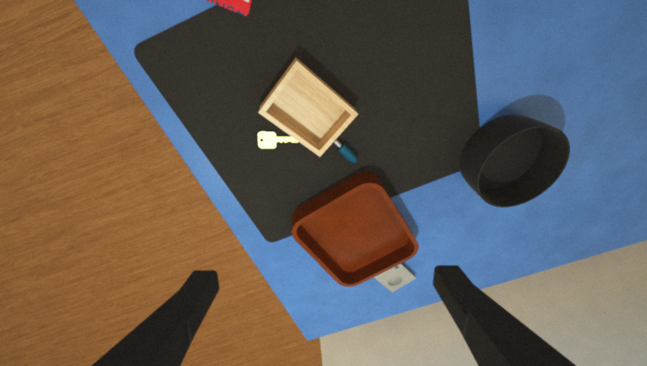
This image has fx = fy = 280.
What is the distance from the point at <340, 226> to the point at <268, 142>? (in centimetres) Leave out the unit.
16.0
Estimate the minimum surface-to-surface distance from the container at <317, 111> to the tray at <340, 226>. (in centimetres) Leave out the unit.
5.8
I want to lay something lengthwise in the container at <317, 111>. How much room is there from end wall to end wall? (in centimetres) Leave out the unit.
7.2
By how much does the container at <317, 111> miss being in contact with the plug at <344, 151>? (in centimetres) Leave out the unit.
0.6
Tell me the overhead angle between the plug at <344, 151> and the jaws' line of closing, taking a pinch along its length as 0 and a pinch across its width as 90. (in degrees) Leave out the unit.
48
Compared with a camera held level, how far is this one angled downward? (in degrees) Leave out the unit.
58
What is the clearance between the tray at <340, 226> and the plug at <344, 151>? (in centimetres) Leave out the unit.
2.0
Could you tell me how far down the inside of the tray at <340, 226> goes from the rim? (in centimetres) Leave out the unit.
2.2
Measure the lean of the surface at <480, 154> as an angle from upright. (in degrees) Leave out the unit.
1
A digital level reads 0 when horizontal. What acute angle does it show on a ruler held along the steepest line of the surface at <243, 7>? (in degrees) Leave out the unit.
0
